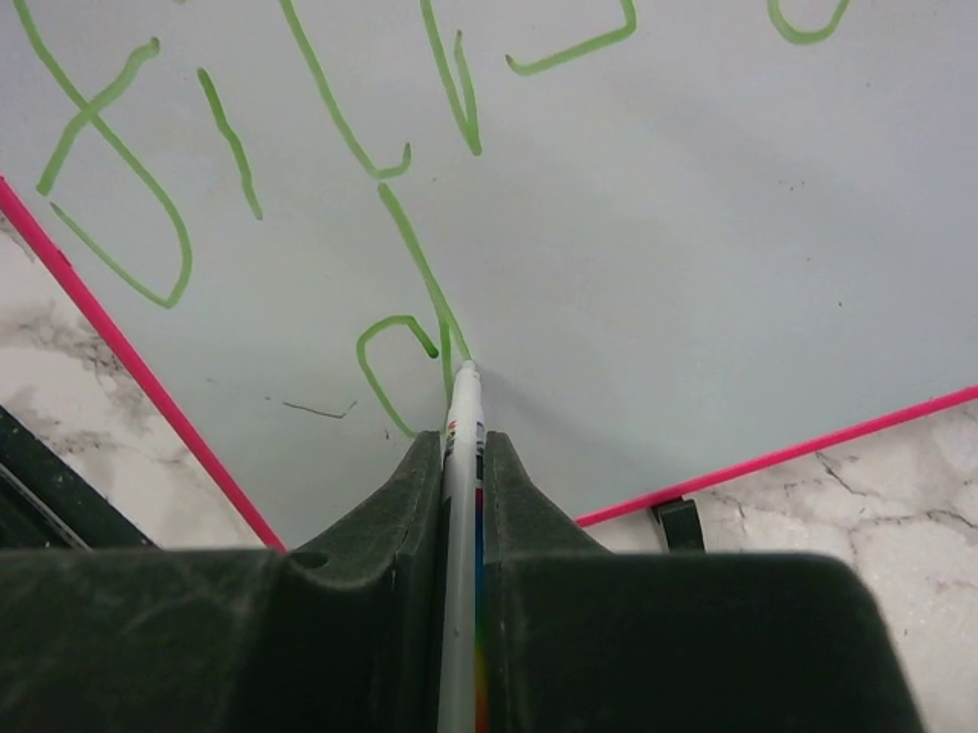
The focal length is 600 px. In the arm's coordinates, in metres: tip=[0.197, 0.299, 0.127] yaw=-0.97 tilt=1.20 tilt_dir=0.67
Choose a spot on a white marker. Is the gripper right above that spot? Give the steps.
White marker: at (463, 426)
Spot straight below the gripper: (468, 449)
Error right in the picture ≈ -0.001 m
Error up in the picture ≈ 0.006 m
Picture right, in the arm's axes = (cos(yaw), sin(yaw)) = (cos(-0.97), sin(-0.97)) = (0.565, -0.825)
Picture up, in the arm's axes = (-sin(yaw), cos(yaw)) = (0.825, 0.565)
Move = error right · picture right + error up · picture up = -0.001 · (0.565, -0.825) + 0.006 · (0.825, 0.565) = (0.004, 0.004) m
New position = tip + move = (0.197, 0.299) + (0.004, 0.004) = (0.201, 0.303) m
Length of the move = √(0.004² + 0.004²) = 0.006 m
Lined up (within 0.02 m)? 0.006 < 0.02, so yes
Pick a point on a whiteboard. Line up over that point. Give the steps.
Whiteboard: at (688, 220)
Spot straight below the gripper: (468, 449)
Error right in the picture ≈ 0.061 m
Error up in the picture ≈ 0.066 m
Picture right, in the arm's axes = (cos(yaw), sin(yaw)) = (cos(-0.97), sin(-0.97)) = (0.565, -0.825)
Picture up, in the arm's axes = (-sin(yaw), cos(yaw)) = (0.825, 0.565)
Move = error right · picture right + error up · picture up = 0.061 · (0.565, -0.825) + 0.066 · (0.825, 0.565) = (0.089, -0.013) m
New position = tip + move = (0.197, 0.299) + (0.089, -0.013) = (0.286, 0.286) m
Length of the move = √(0.089² + (-0.013)²) = 0.090 m
Lined up before the move (within 0.02 m)? 0.090 ≥ 0.02, so no
